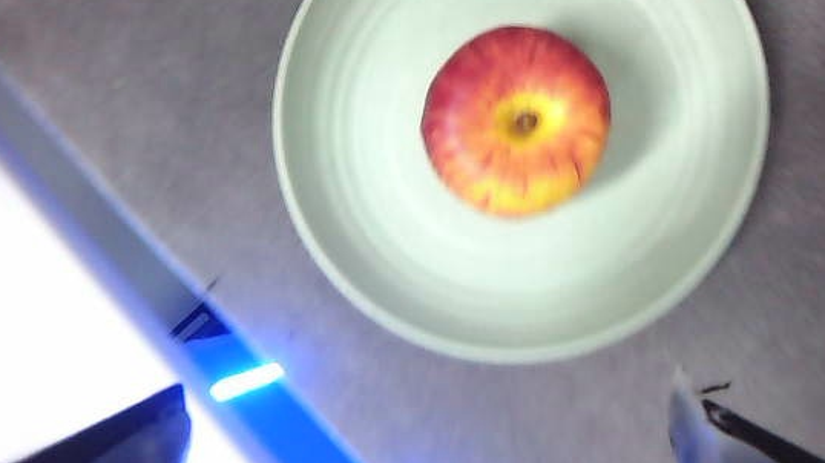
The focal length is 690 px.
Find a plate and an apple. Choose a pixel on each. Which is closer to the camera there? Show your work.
Plate: pixel (394, 256), depth: about 31.3 cm
Apple: pixel (516, 120), depth: about 24.1 cm
Comparison: 24.1 < 31.3
Closer to the camera: apple
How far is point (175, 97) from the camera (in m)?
0.33
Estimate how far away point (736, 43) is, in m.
0.27
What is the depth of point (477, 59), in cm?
23.6
